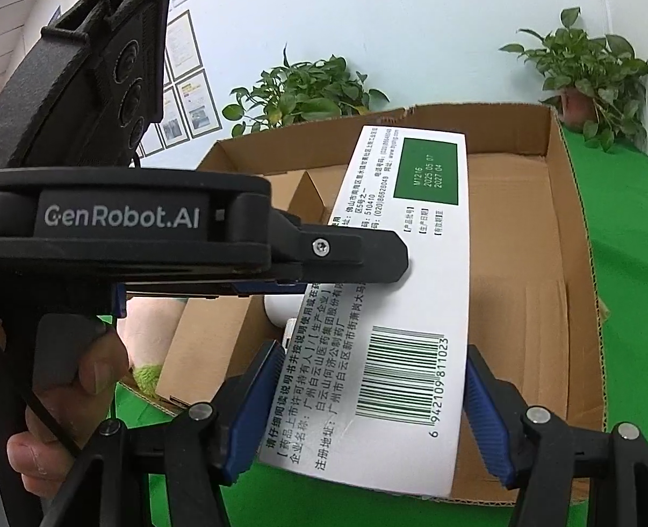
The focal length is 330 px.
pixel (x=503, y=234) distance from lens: 27.2 centimetres
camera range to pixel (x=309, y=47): 107.1 centimetres
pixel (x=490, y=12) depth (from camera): 73.1 centimetres
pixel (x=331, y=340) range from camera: 10.4 centimetres
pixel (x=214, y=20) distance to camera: 112.8 centimetres
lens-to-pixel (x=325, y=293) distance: 11.5 centimetres
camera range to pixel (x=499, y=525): 14.3 centimetres
